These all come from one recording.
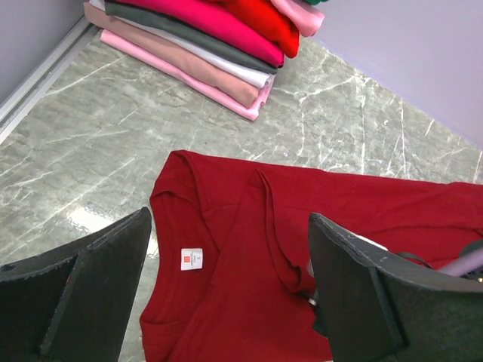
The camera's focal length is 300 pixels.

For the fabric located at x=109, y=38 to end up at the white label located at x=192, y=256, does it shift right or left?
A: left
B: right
B

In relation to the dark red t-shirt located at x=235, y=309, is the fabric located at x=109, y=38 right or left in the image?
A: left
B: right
A

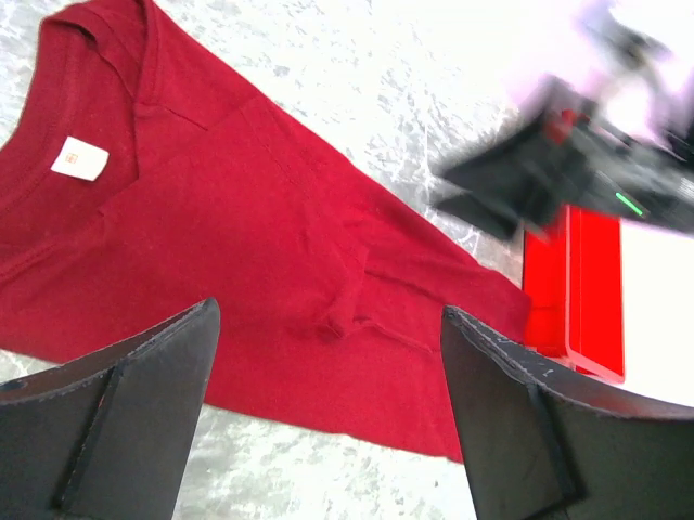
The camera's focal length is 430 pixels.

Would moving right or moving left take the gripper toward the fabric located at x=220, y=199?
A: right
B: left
B

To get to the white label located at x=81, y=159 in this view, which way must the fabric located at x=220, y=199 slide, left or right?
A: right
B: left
B

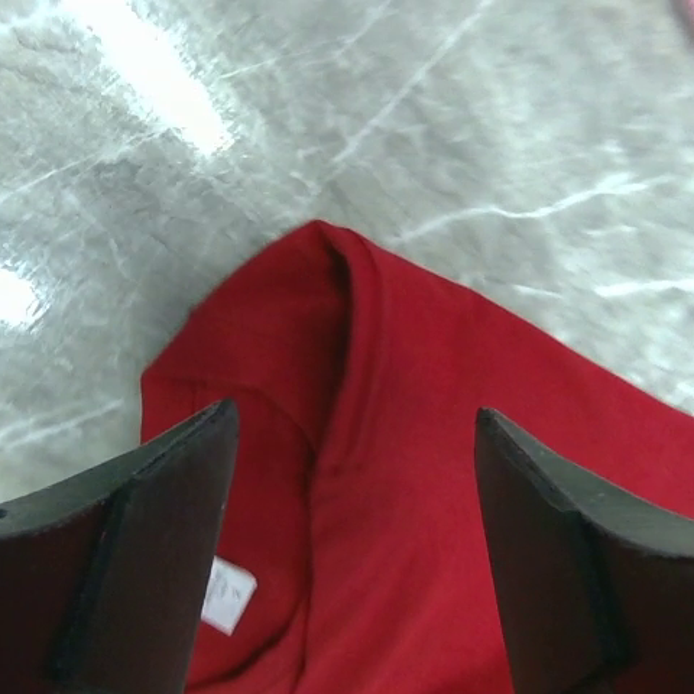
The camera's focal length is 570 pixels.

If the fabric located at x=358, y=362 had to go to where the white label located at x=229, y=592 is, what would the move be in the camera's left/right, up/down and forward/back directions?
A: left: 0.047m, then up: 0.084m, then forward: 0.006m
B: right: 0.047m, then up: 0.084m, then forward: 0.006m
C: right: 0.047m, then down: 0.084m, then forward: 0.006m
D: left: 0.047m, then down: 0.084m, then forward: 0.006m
D

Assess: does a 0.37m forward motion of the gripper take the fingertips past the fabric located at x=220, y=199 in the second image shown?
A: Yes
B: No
A

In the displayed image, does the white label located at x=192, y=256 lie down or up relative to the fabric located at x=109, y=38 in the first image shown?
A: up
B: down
B

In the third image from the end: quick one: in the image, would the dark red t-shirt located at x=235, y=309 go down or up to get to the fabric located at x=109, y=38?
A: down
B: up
B

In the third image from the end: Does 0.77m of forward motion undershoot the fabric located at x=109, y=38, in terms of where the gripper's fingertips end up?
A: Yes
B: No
B

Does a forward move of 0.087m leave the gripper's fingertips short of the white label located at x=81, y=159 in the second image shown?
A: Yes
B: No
A

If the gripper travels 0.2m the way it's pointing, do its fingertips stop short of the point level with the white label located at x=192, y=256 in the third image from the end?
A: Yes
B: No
B

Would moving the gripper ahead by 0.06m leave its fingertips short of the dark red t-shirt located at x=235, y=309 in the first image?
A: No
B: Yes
A

